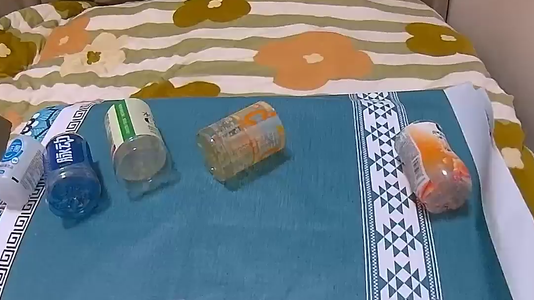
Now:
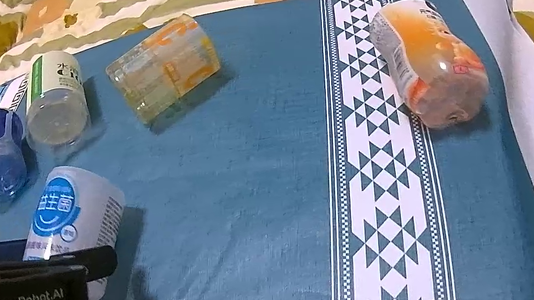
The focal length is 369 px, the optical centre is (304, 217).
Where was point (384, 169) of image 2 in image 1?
[399, 237]
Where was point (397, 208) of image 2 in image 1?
[407, 262]
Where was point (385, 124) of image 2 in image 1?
[400, 207]
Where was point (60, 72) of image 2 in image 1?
[146, 120]
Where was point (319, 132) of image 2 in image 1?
[356, 208]
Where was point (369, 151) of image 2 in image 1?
[389, 224]
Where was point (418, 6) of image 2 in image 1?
[431, 128]
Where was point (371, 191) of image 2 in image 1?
[391, 250]
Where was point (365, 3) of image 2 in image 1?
[386, 112]
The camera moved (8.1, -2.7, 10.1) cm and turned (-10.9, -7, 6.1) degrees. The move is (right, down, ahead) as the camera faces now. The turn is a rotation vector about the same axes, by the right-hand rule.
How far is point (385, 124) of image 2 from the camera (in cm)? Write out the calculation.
Match in image 1: (400, 207)
Lens distortion: small
Without the rotation = (400, 207) rotated by (10.9, 7, -6.1) degrees = (448, 120)
Parallax in x = 448 − 385 = 63 px
Pixels from centre = 448 − 304 = 144 px
Depth = (focal length × move right − pixels from centre × move ahead) ÷ parallax = (369 × 8.1 − 144 × 10.1) ÷ 63 = (2988.9 − 1454.4) ÷ 63 = 1534.5 ÷ 63 = 24.4 cm
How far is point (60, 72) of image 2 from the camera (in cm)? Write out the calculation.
Match in image 1: (146, 120)
Lens distortion: too large to triangulate
Depth by eye ≈ 26.5 cm
